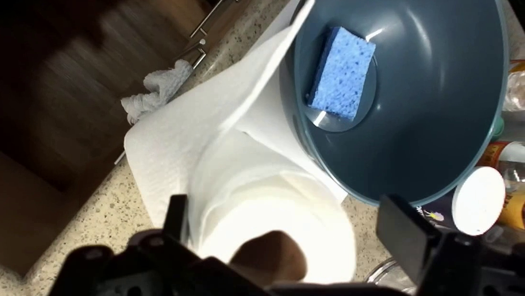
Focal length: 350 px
In the image, to move the blue sponge to the large blue-grey bowl at pixel (406,154), is the direction down or up? -> down
Horizontal centring check: should the large blue-grey bowl at pixel (406,154) move left or right, with the camera held still? -> left
